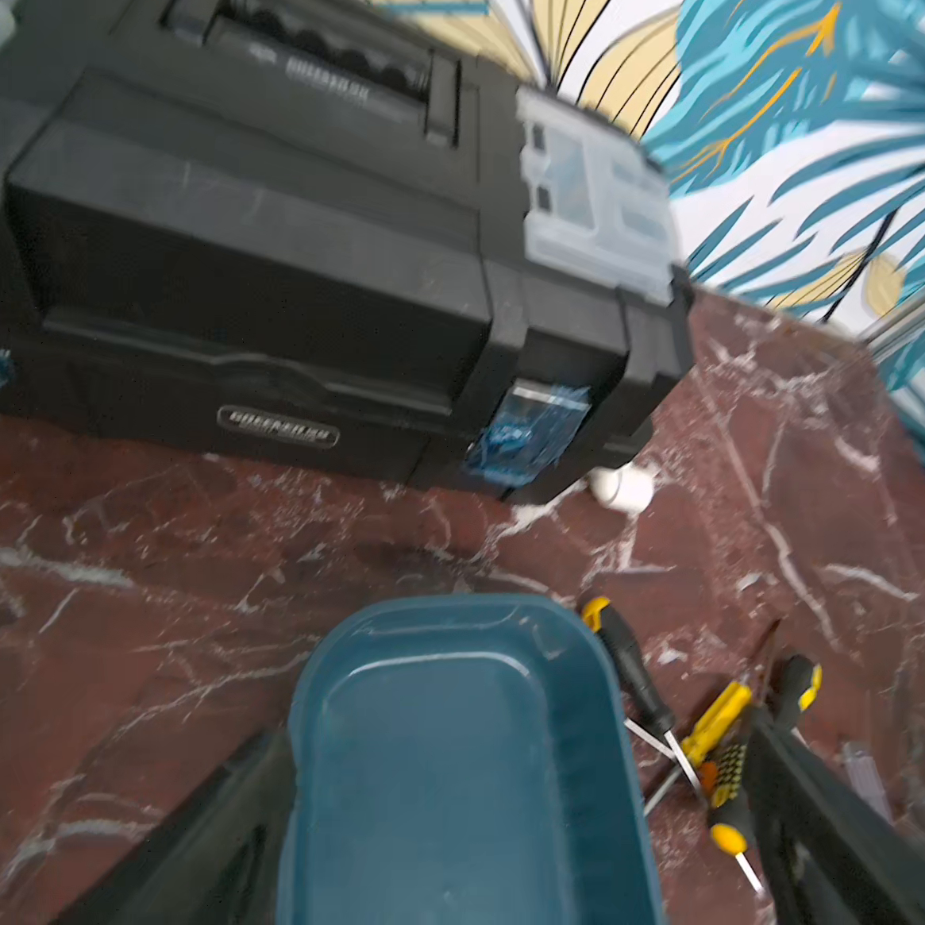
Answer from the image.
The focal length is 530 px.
If the gripper is at the image centre, which way, right or left, must it move in the image to reach the black toolbox at pixel (236, 225)? Left
Would turning the camera left reduce the error in centring the screwdriver at pixel (659, 708)? No
